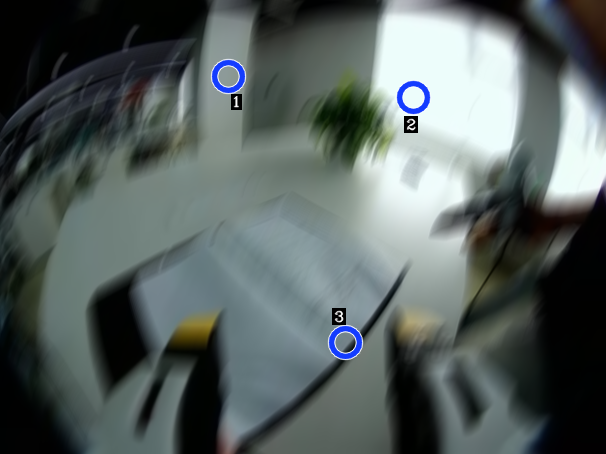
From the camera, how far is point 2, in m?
1.74
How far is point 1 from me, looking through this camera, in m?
2.06
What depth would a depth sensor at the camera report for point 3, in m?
0.21
